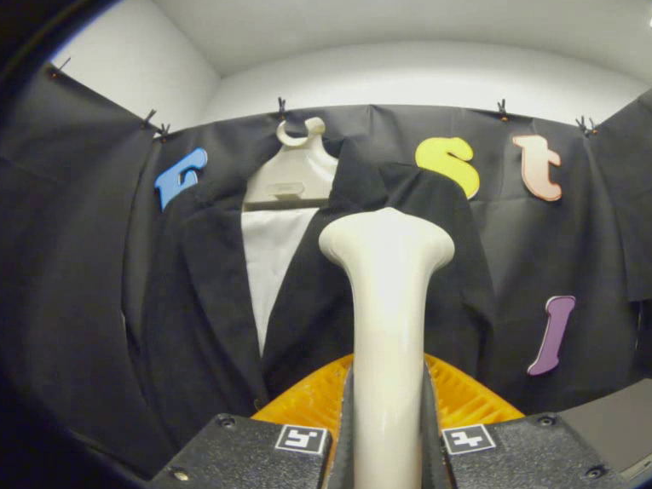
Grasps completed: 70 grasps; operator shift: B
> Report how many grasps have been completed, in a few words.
70 grasps
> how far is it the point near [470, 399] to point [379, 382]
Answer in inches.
Around 1.5 inches.
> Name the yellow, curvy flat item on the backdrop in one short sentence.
It is a cutout of the letter S.
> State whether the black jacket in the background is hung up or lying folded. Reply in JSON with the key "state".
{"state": "hung up"}
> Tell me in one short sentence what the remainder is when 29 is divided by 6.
The remainder is 5.
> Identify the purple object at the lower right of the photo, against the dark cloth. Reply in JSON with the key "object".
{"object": "letter-shaped cutout"}
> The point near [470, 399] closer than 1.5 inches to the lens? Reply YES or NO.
NO.
